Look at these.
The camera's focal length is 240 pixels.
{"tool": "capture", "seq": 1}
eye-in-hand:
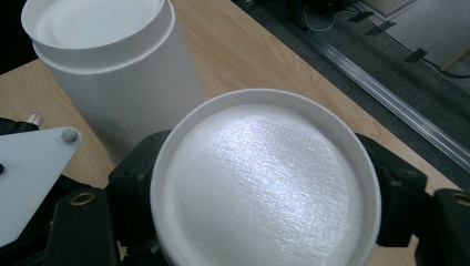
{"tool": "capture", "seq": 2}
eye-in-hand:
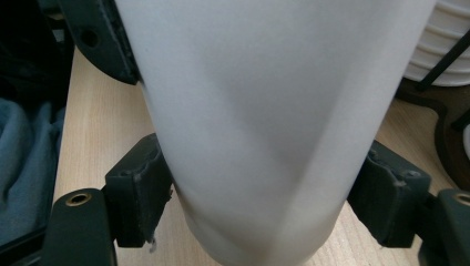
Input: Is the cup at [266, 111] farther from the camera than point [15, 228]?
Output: No
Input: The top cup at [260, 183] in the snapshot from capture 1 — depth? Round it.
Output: 0.07 m
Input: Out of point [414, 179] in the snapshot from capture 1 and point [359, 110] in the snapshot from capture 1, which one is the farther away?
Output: Point [359, 110] in the snapshot from capture 1
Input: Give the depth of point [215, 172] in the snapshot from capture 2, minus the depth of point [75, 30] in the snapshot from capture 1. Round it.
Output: -0.04 m
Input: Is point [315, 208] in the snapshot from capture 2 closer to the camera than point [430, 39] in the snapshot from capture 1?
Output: Yes
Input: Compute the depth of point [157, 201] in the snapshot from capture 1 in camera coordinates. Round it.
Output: 0.07 m
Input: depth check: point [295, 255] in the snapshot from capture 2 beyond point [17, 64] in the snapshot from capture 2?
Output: No
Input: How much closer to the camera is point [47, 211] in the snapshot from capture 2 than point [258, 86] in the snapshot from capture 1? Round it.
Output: 0.21 m
